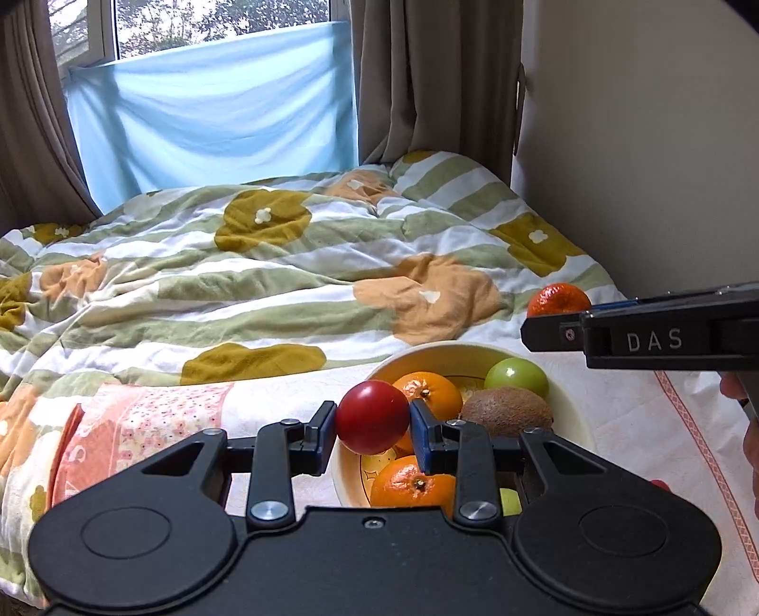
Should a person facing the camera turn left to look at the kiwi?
yes
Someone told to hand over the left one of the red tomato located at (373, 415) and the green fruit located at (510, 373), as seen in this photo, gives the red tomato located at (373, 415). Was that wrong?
no
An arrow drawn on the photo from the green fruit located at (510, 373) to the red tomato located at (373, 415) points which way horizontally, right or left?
left
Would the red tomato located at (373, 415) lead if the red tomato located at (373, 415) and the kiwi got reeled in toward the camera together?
yes
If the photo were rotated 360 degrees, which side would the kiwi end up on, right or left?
right
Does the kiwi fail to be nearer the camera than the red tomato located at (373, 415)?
yes
